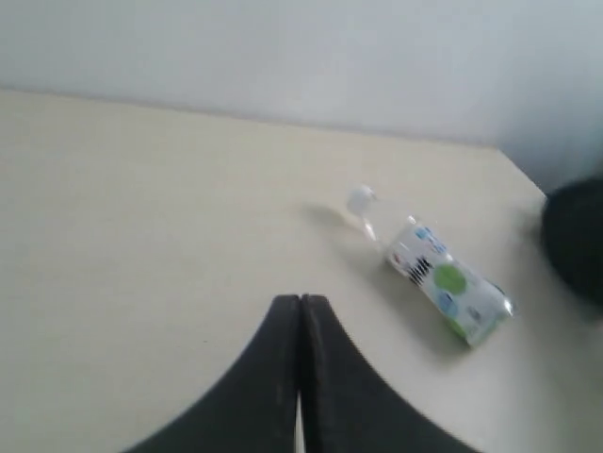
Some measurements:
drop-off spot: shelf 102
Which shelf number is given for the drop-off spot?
Shelf 102
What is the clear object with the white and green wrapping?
It looks like a plastic bottle lying on its side.
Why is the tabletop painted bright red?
It isn't red; it's a pale beige.
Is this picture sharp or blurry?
The picture is rather soft and blurry, with little fine detail.
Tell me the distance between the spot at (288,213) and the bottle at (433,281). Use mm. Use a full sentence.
The 3D distance between the spot at (288,213) and the bottle at (433,281) comes to 194 millimetres.
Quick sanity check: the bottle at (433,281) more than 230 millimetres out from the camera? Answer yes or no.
yes
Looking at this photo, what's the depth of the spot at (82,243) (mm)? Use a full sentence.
From the viewpoint of this photo, the spot at (82,243) is 436 millimetres away.
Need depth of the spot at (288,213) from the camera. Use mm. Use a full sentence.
The spot at (288,213) sits 590 millimetres from the camera.
